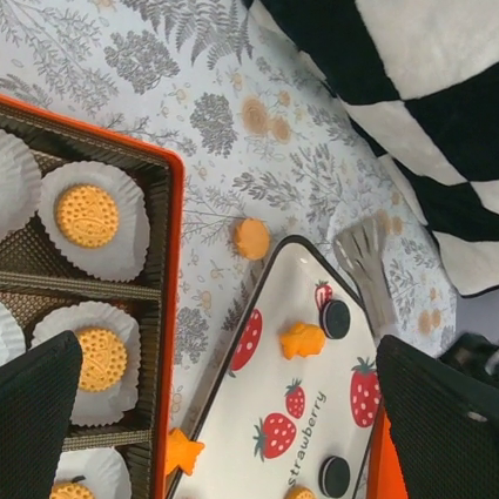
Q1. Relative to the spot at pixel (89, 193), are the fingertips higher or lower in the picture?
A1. In the picture, the fingertips appear lower than the spot at pixel (89, 193).

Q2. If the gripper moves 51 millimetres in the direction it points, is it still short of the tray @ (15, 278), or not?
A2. Yes.

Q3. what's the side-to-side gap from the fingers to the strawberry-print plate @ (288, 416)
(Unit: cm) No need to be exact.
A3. It comes to 6 centimetres right.

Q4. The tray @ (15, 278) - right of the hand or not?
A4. No.

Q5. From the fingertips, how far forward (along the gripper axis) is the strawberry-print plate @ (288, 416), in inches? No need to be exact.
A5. Something like 6 inches.

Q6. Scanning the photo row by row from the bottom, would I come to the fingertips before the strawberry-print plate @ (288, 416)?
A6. No.

